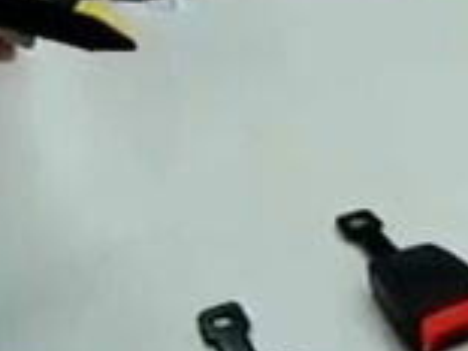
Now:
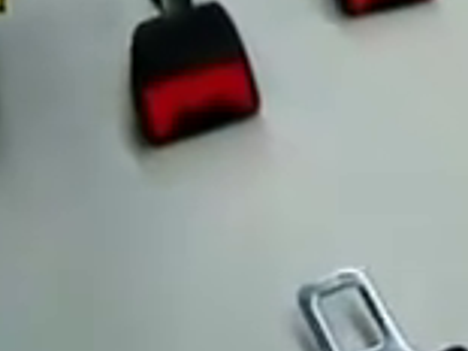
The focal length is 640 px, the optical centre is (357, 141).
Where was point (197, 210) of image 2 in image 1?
out of view
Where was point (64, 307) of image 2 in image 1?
out of view
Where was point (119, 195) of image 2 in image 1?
out of view
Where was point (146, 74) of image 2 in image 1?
out of view
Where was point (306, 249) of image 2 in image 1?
out of view
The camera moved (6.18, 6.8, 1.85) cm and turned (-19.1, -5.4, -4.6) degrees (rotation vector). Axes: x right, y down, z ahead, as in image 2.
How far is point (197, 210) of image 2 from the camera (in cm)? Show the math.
Match in image 1: out of view, so can't triangulate
Depth by eye ≈ 22.6 cm
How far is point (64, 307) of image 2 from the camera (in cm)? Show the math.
Match in image 1: out of view, so can't triangulate
Depth by eye ≈ 19.6 cm
